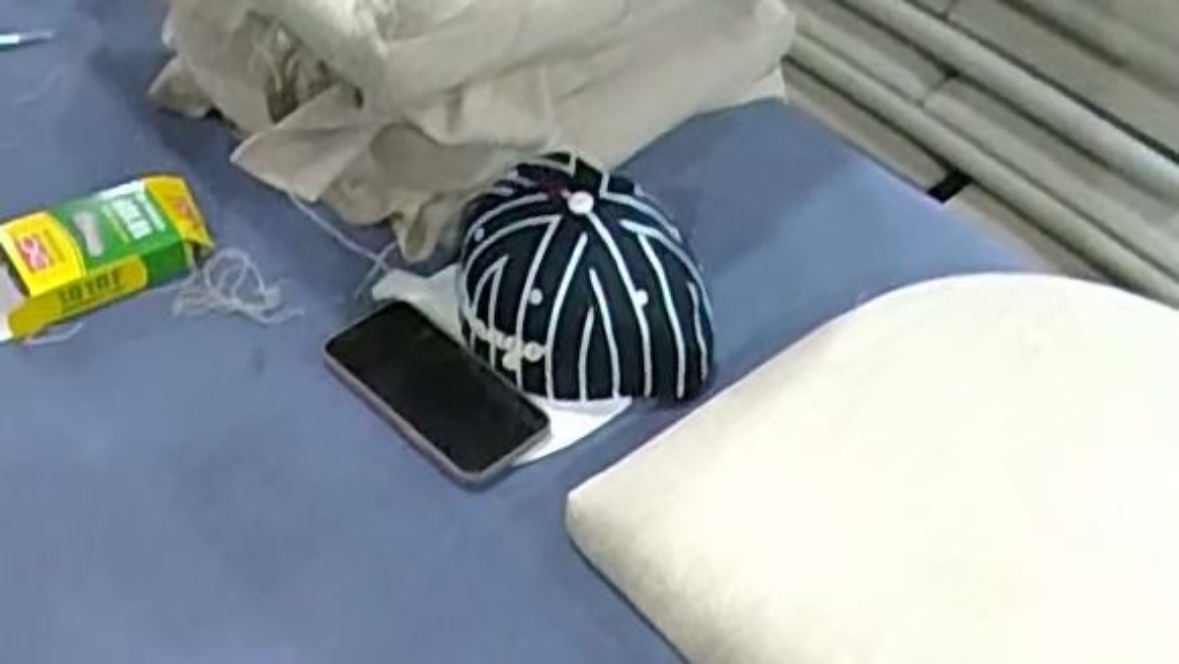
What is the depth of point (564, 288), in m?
0.820
